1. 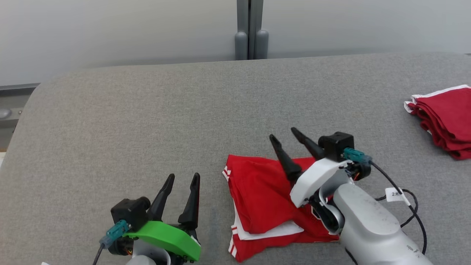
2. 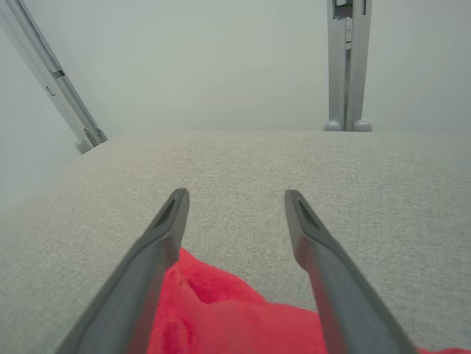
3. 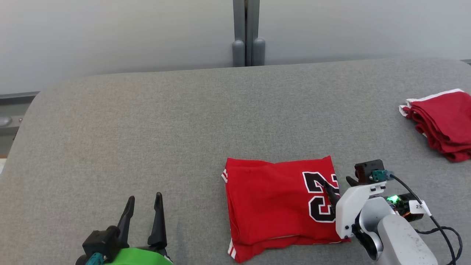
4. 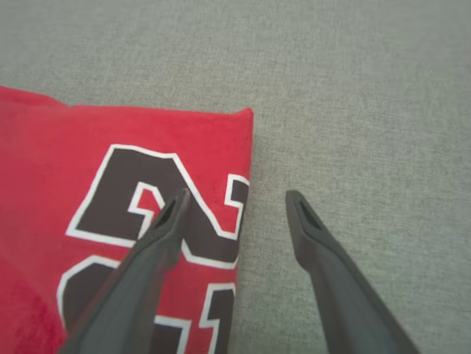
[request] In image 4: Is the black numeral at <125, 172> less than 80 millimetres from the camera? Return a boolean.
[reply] false
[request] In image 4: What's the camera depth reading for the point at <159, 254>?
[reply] Maybe 75 millimetres.
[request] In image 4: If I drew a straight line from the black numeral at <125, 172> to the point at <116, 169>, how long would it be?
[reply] Around 4 millimetres.
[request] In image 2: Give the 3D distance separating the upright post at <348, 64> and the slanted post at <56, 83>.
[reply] 959 millimetres
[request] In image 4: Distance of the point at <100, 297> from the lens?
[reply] Its depth is about 59 millimetres.
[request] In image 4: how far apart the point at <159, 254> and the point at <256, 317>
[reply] Roughly 70 millimetres.
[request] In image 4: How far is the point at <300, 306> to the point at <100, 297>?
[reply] roughly 95 millimetres
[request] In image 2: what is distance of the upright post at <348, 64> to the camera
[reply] Maybe 534 millimetres.
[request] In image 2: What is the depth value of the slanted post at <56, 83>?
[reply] Roughly 848 millimetres.
